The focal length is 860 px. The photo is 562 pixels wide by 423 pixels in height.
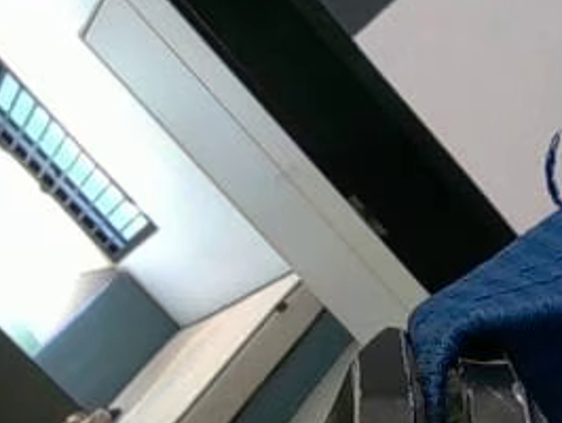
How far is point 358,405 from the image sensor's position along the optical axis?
0.085 m

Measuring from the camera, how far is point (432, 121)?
0.971 m

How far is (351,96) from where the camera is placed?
967 mm

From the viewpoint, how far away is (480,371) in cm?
8.7

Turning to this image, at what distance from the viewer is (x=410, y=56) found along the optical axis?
3.246ft

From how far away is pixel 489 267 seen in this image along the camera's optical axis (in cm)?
10.4

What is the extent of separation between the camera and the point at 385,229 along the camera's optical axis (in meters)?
1.057

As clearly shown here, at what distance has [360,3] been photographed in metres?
0.989

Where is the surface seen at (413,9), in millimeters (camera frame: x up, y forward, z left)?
(238, 1016, -156)

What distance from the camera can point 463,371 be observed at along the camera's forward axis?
0.287 ft
